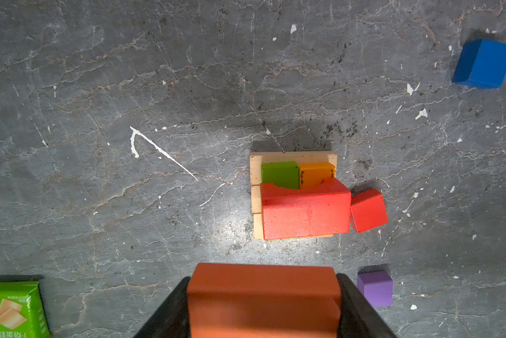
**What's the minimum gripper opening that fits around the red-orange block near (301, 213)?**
3.1 centimetres

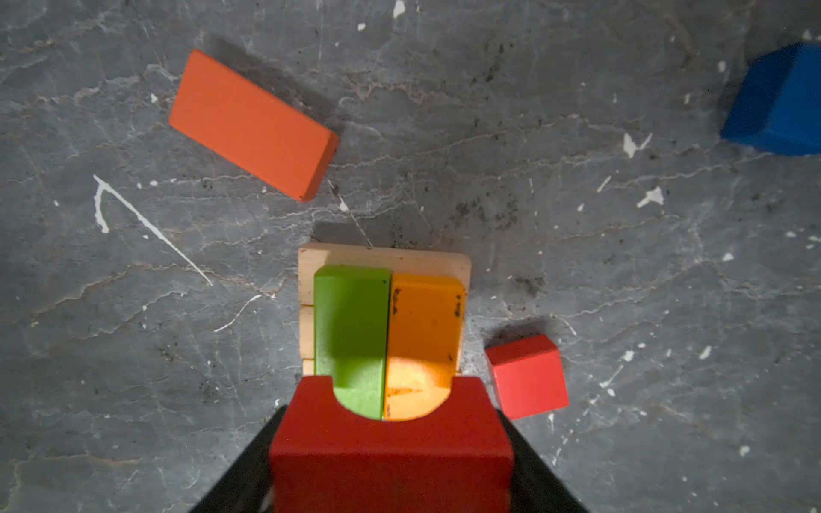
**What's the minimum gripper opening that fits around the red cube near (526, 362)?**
3.1 centimetres

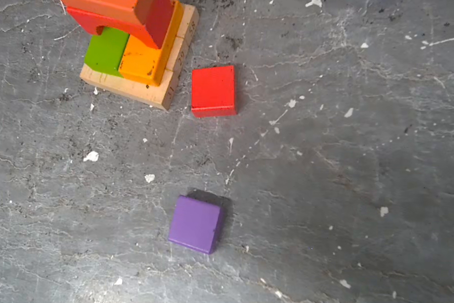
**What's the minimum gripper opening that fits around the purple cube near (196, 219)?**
3.0 centimetres

